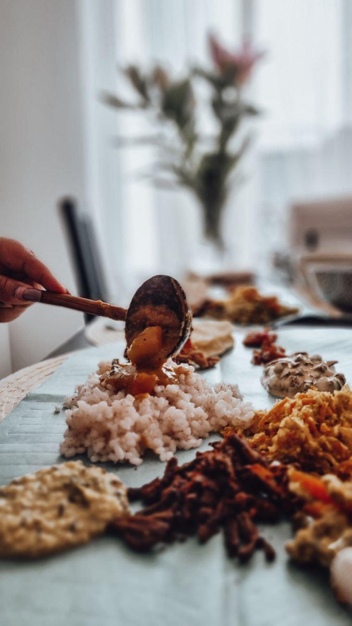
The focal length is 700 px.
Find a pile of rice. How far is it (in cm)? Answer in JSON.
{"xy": [148, 419], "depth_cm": 56.3}
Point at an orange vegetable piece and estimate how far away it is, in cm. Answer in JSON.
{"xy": [311, 485], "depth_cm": 45.4}
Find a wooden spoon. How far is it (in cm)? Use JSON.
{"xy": [141, 310], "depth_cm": 61.8}
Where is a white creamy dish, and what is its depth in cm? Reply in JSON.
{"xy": [301, 375], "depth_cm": 64.5}
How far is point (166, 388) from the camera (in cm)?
60.7
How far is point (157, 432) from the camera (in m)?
0.562
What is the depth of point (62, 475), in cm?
48.1
